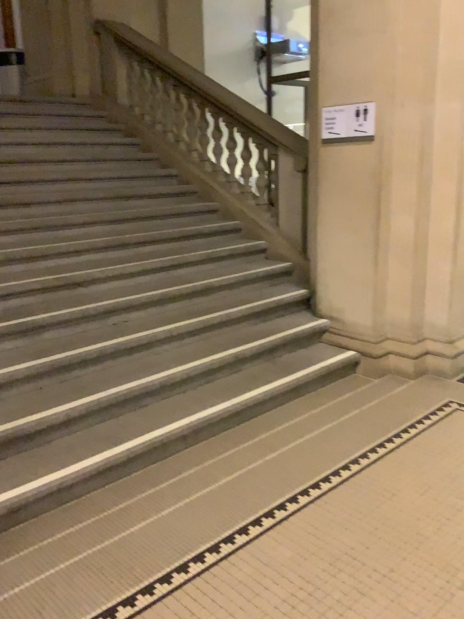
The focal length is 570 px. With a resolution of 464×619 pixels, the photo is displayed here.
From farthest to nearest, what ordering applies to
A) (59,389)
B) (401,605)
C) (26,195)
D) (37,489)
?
(26,195), (59,389), (37,489), (401,605)

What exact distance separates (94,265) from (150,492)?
1935mm

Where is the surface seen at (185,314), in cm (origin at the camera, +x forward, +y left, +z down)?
(395, 32, 3)

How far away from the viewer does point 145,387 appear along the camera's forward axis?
324 cm

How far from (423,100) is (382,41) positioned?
45cm

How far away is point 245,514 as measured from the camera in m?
2.48

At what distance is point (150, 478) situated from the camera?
279cm

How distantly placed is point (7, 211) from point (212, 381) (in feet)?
6.91

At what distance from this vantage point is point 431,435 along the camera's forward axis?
316 centimetres

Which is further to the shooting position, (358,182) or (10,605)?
(358,182)

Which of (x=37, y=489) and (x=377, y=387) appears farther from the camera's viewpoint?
(x=377, y=387)

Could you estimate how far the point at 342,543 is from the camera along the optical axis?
2.30m

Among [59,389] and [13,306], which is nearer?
[59,389]

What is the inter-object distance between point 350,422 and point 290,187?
231 centimetres

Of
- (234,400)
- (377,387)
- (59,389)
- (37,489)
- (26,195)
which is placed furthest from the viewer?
(26,195)

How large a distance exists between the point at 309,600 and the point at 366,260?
2453mm

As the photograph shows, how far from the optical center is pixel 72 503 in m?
2.59

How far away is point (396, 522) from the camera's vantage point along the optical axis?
242 centimetres

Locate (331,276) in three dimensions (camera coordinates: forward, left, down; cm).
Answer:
(420, -73, -24)

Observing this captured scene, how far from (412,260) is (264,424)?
156cm

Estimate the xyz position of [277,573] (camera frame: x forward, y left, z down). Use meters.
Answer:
(2.14, -0.17, 0.98)

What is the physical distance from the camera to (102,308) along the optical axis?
12.3ft

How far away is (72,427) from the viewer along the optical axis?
2907 millimetres
